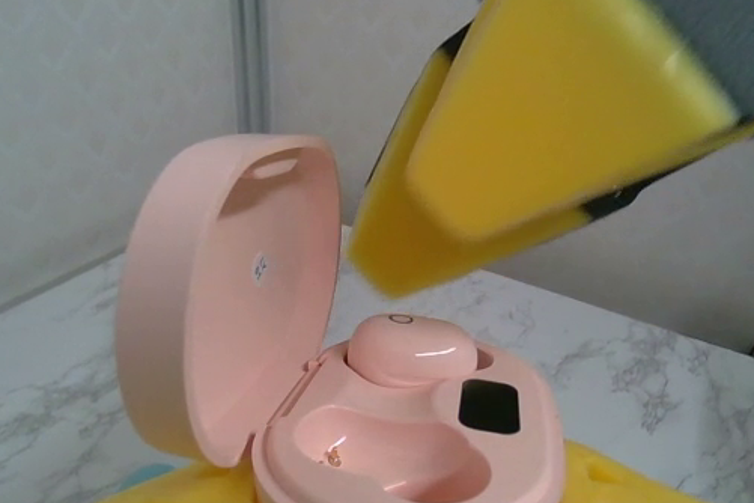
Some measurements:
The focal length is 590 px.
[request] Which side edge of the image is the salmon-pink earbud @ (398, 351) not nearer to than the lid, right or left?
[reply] left
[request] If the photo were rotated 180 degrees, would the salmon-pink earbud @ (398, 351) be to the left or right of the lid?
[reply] left
